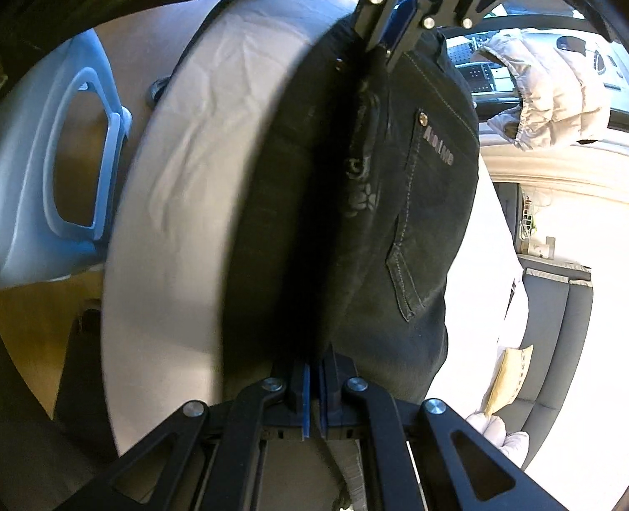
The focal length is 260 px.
Input: Judge whether the spot at <514, 344> lies more than 2500mm away from the camera. (yes/no)
Output: No.
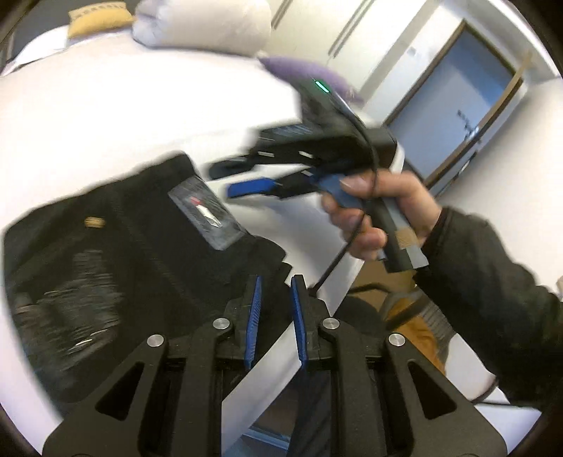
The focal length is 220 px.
Input: Judge whether the spot at <406, 116> lies more than 900mm away from the camera. (yes/no)
Output: Yes.
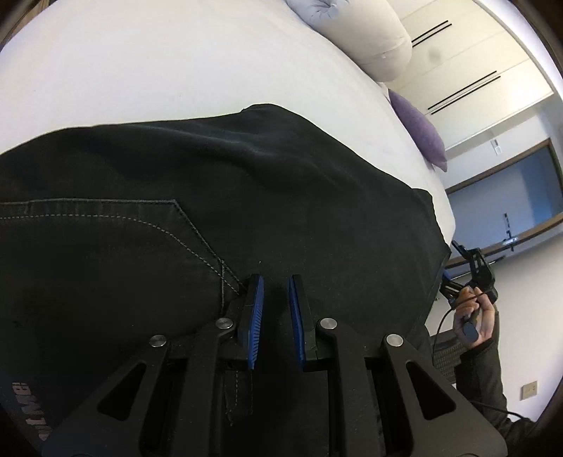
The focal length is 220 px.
Input: Judge whether the spot at <413, 77> lies more than 900mm away from the camera. (yes/no)
Output: Yes.
